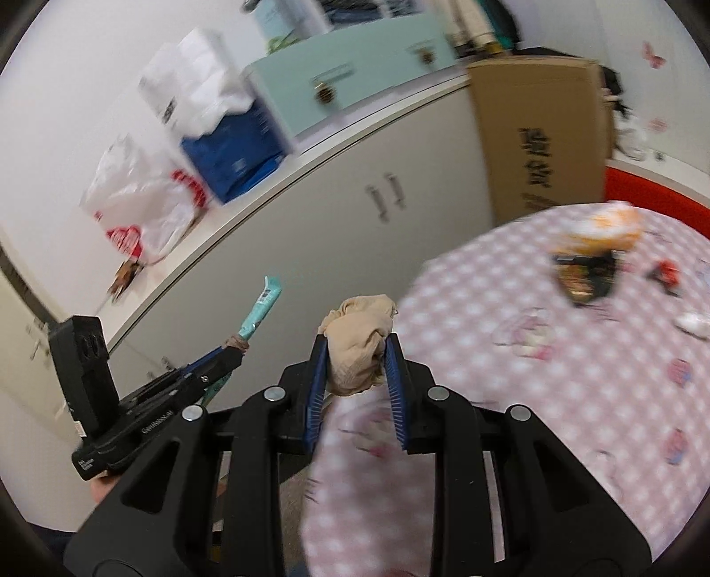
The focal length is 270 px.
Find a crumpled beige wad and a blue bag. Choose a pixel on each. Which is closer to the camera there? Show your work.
Crumpled beige wad: pixel (360, 342), depth ≈ 11.6 cm
Blue bag: pixel (231, 156), depth ≈ 59.8 cm
Comparison: 11.6 < 59.8
Closer: crumpled beige wad
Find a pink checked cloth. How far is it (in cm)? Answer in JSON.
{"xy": [555, 400], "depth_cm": 14.8}
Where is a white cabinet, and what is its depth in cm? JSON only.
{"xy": [311, 222], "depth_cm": 64.2}
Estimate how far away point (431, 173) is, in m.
0.795
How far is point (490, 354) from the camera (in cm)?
20.1
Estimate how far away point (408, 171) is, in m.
0.744
